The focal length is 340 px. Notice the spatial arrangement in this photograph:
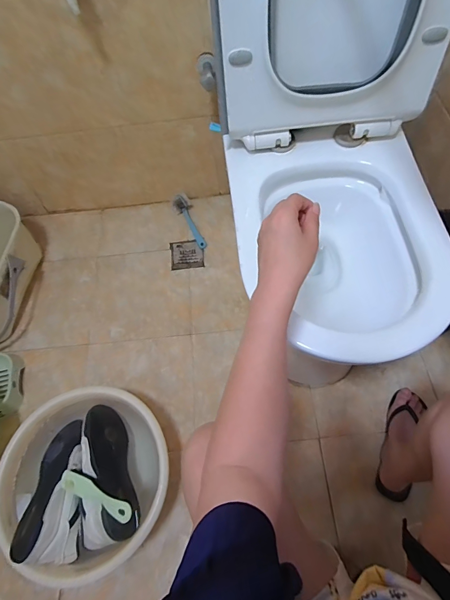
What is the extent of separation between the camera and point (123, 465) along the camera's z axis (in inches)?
28.00

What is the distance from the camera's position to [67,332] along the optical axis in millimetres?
967

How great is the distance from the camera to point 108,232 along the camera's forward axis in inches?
43.51

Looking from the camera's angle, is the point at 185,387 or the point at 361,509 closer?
the point at 361,509

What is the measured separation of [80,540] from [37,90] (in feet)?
3.157

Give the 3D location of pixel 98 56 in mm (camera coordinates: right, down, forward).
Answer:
(-270, -520, 724)

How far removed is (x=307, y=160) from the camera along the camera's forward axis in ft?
2.206

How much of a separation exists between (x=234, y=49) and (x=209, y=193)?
55.8 centimetres

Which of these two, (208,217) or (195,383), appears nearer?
(195,383)

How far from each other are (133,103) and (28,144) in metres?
0.323

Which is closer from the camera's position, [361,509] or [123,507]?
[123,507]

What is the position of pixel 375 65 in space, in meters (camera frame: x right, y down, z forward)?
(0.241, -0.375, 0.542)

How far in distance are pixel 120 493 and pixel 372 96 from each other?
0.868 metres

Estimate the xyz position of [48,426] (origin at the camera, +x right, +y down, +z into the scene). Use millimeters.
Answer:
(-395, 282, 760)

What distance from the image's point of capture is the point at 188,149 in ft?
3.122

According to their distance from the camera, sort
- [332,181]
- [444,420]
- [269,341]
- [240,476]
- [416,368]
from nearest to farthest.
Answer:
[240,476] < [269,341] < [444,420] < [332,181] < [416,368]

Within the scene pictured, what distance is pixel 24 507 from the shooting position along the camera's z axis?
2.277 feet

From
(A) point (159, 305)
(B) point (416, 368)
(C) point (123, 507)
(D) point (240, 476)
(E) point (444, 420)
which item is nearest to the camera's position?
(D) point (240, 476)

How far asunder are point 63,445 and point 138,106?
813mm

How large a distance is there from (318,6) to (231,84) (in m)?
0.161

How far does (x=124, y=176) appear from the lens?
1.037 meters

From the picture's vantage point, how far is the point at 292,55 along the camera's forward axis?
0.543m

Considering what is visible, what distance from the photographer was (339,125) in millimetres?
654
